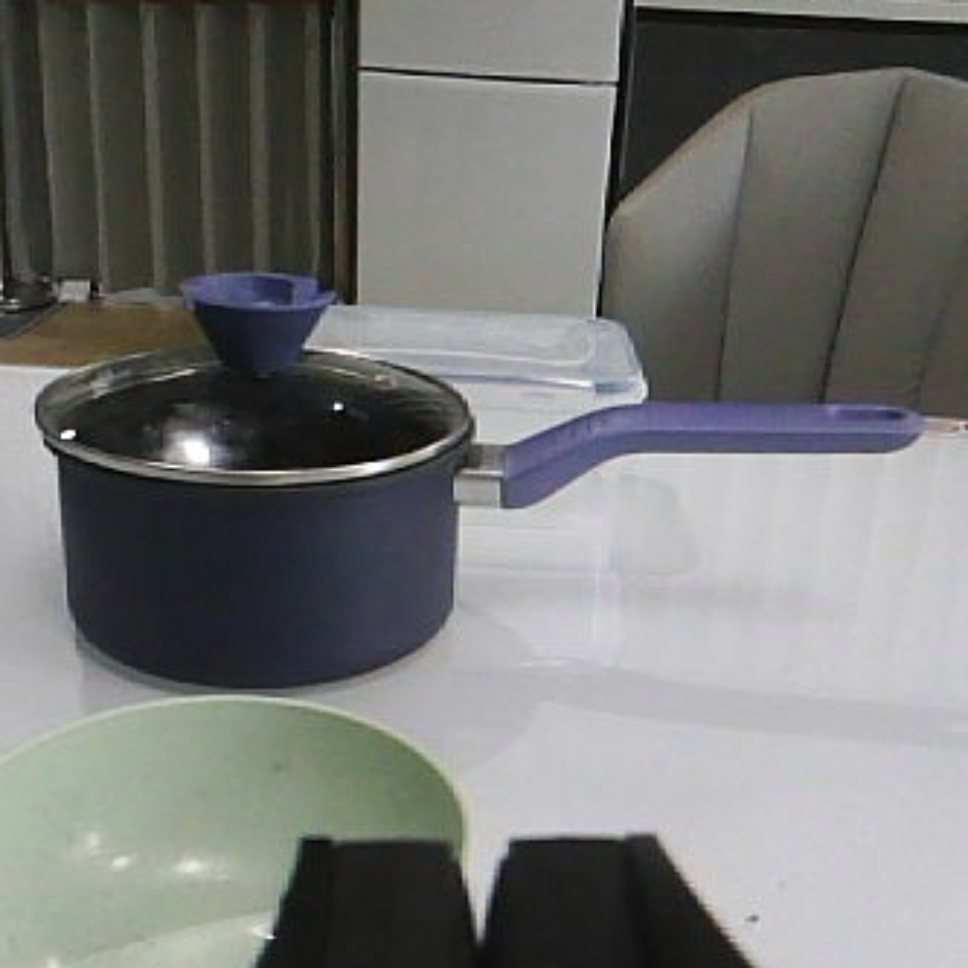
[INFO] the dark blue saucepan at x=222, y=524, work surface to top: 99 millimeters
